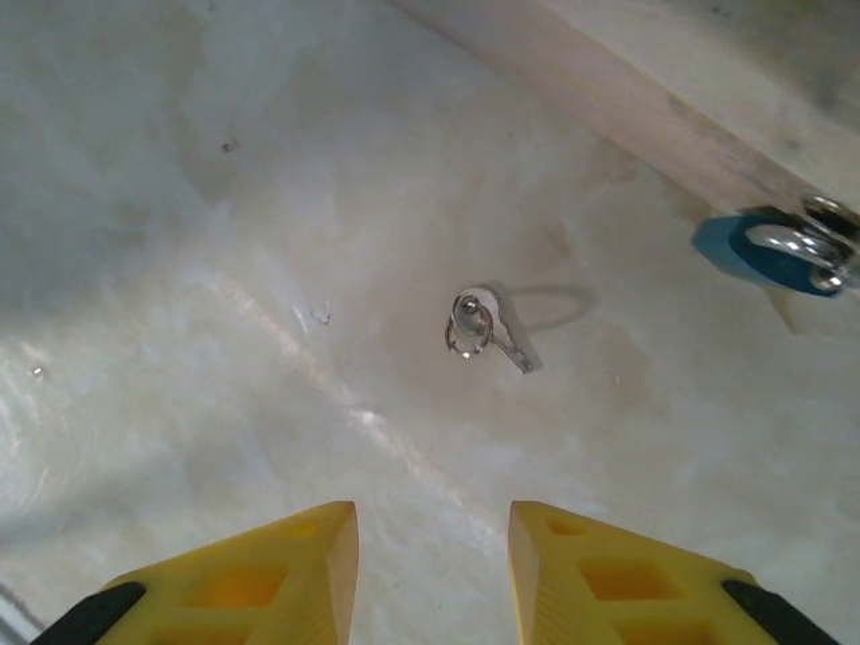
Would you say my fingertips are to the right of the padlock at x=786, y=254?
no
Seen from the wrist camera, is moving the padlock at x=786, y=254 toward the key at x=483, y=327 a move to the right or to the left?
left
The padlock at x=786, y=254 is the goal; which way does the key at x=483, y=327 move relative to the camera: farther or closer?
closer
